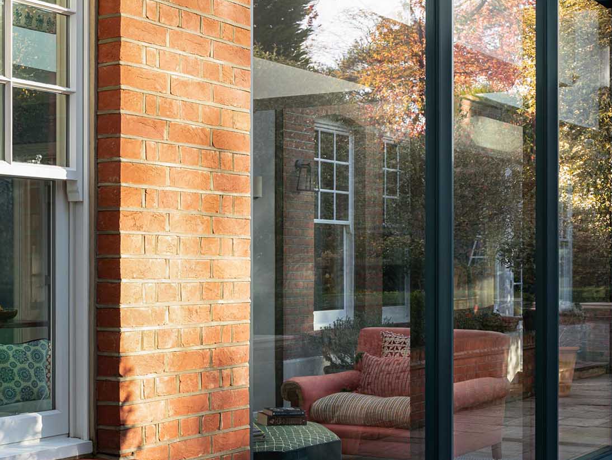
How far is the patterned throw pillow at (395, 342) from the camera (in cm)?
493.0
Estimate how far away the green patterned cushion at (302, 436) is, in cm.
419.9
